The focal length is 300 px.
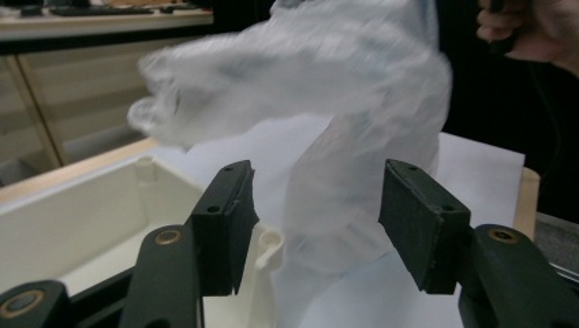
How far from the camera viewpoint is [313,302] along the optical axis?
27.3 cm

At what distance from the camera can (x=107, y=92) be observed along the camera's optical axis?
4.797 ft

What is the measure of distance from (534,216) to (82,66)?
1664 mm

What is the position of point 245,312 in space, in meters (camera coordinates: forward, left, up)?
(0.257, 0.039, -0.129)

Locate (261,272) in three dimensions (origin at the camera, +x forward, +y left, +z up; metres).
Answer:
(0.205, 0.020, -0.075)

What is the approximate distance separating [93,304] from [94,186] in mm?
262

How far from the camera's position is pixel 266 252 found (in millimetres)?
214

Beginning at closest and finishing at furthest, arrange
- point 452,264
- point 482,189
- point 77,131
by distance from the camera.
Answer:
point 452,264
point 482,189
point 77,131

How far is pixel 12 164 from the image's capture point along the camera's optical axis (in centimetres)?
121.2

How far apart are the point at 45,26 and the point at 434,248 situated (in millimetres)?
1511

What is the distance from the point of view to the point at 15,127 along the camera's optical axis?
118.2 cm

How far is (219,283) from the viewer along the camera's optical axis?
0.077m

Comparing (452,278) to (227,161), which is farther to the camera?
(227,161)

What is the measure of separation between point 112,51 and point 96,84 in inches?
7.02

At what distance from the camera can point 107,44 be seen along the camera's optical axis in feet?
3.379

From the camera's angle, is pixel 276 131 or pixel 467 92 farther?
pixel 467 92

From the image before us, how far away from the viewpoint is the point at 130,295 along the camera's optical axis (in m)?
0.053

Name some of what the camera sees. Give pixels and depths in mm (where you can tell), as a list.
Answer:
- shallow tray [82, 219]: 279 mm
- bag [307, 88]
